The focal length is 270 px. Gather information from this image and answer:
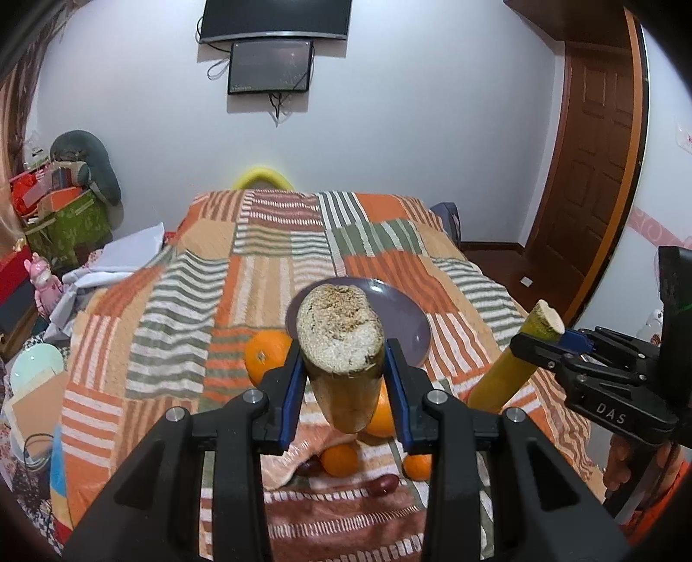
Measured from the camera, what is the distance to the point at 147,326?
0.28 meters

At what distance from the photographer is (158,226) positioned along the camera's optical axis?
750 millimetres

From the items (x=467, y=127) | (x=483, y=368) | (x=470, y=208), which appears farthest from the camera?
(x=470, y=208)

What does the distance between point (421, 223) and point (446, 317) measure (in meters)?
0.33

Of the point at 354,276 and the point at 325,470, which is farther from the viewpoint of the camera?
the point at 354,276

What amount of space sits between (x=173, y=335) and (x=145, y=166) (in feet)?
4.42

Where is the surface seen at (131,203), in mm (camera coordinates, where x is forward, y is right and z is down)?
(1129, -1261, -440)

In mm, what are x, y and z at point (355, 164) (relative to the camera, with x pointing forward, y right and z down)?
(1384, 47, -637)

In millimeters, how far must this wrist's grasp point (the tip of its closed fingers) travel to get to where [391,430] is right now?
133

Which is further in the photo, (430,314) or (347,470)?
(430,314)

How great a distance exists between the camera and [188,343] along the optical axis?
281 mm

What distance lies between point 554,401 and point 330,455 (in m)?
0.32

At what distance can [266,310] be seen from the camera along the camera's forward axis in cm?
36.8

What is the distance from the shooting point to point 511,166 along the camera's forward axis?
158.2 centimetres

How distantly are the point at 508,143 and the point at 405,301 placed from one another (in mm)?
1809

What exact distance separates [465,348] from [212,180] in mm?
1407

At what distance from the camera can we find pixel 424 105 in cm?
124.1

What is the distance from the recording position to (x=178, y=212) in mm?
1268

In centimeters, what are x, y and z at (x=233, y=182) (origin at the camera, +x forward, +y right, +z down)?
(127.5, -61.1, -51.7)

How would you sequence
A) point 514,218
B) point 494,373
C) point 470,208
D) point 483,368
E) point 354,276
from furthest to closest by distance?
point 514,218
point 470,208
point 354,276
point 483,368
point 494,373

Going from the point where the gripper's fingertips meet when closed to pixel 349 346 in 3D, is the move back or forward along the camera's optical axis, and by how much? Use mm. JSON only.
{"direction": "back", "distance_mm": 42}

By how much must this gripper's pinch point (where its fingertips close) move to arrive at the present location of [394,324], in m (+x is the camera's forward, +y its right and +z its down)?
(0.239, 0.067, 0.029)

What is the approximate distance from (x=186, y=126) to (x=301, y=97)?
617 mm

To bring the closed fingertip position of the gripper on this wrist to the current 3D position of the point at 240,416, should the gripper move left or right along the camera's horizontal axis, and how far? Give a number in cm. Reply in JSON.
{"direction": "left", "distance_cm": 3.1}

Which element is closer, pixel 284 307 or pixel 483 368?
pixel 483 368

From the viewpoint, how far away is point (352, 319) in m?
0.09

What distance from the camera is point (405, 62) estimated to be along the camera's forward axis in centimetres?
107.0
